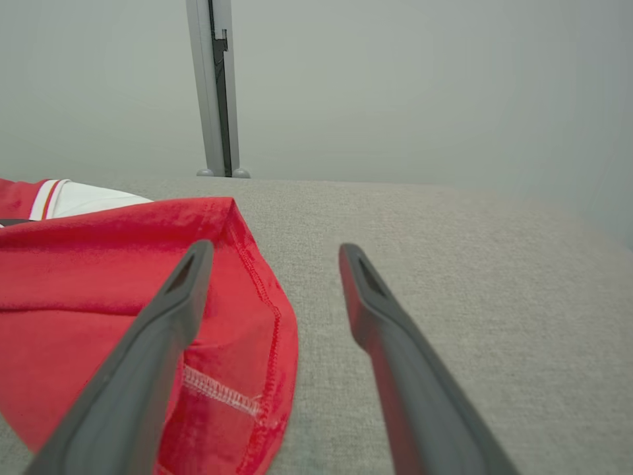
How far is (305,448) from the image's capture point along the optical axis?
0.145 metres

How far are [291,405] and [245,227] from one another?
137 mm

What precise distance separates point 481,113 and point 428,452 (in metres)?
0.707

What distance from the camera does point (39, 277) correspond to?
6.97 inches

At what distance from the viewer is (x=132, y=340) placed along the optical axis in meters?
0.066

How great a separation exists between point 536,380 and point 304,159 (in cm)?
57.0

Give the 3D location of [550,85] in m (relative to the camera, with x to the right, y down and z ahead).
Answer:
(0.423, -0.276, 0.614)

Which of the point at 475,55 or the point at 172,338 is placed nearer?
the point at 172,338

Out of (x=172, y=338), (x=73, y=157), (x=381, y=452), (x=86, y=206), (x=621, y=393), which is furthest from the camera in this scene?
(x=73, y=157)

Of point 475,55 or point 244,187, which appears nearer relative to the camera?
point 244,187

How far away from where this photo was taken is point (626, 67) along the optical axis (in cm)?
59.7

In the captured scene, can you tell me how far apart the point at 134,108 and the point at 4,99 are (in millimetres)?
275

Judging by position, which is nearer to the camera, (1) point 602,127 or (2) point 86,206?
(2) point 86,206

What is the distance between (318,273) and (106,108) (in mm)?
615

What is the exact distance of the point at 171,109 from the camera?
0.600 meters

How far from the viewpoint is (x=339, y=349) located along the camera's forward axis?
0.187 m

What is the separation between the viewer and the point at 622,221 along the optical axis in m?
0.791

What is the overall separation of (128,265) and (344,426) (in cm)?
15.8

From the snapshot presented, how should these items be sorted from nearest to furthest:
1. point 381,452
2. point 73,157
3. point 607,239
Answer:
point 381,452 → point 607,239 → point 73,157

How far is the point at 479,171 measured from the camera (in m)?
0.710

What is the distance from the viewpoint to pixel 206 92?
59.3 centimetres

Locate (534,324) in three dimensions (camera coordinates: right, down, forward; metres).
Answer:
(0.140, 0.056, 0.221)

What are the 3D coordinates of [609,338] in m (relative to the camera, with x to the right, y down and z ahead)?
(0.186, 0.064, 0.218)
